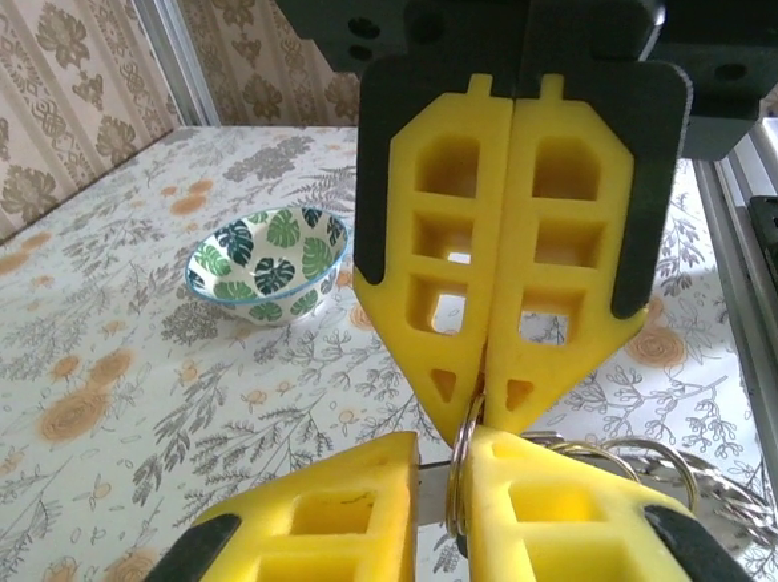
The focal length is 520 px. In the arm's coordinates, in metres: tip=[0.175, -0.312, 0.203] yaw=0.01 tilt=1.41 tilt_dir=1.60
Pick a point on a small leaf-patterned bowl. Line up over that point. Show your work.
Small leaf-patterned bowl: pixel (270, 266)
Where the gripper would land: (440, 453)
Offset right in the picture ~ -0.160 m
Offset up in the picture ~ 0.302 m
Picture right, in the arm's axes = (cos(yaw), sin(yaw)) = (cos(0.01), sin(0.01)) = (1.000, 0.010)
Picture up, in the arm's axes = (-sin(yaw), cos(yaw)) = (-0.010, 1.000)
Move = offset right * picture right + offset up * picture up = -0.160 * (1.000, 0.010) + 0.302 * (-0.010, 1.000) = (-0.163, 0.300) m
Target = tip + move = (0.175, -0.312) + (-0.163, 0.300) = (0.012, -0.012) m
Length of the move = sqrt((-0.163)**2 + 0.300**2) = 0.341 m
Lined up before the move (within 0.02 m)? 0.341 >= 0.02, so no
